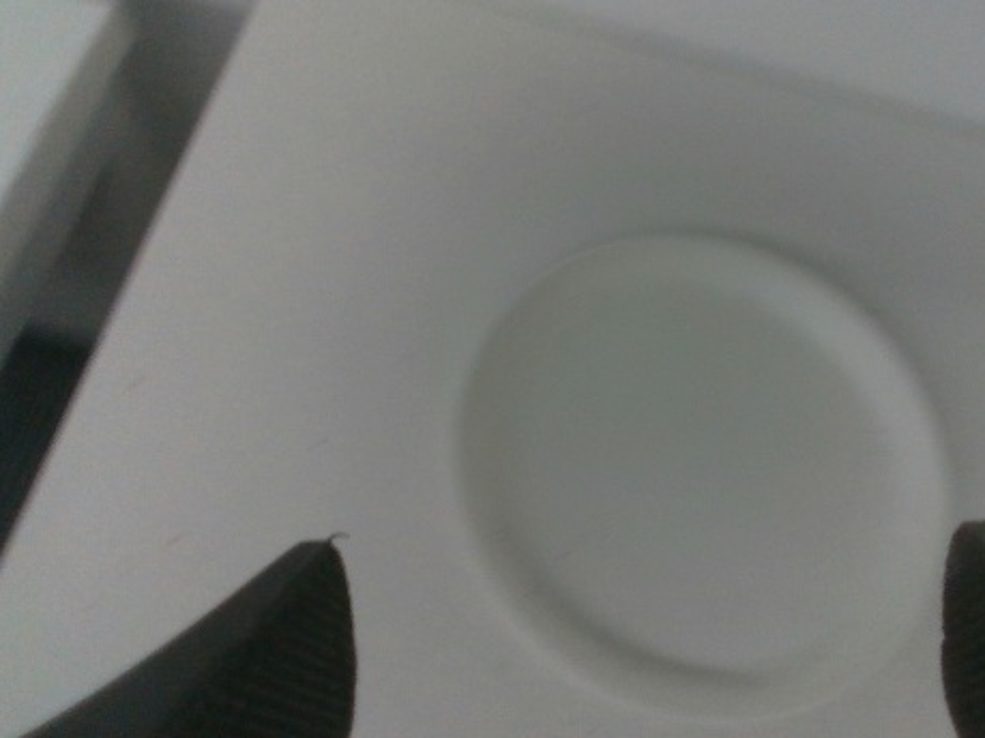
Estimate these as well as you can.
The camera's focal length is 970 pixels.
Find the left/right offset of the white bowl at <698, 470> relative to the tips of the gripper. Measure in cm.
right: 2.9 cm
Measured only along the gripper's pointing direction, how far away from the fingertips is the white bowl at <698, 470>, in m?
0.249 m
